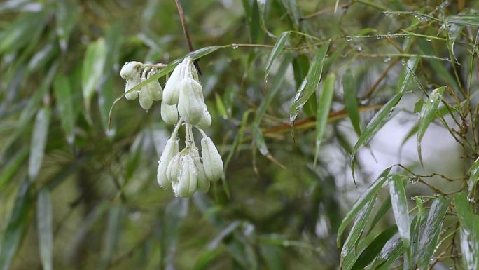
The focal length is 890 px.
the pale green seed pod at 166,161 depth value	52.4 centimeters
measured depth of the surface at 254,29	66.2 centimeters
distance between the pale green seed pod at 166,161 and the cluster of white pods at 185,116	4.7 centimeters
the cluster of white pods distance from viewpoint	48.7 centimeters
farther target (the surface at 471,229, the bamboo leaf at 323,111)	the bamboo leaf at 323,111
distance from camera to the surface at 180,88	48.8 centimeters
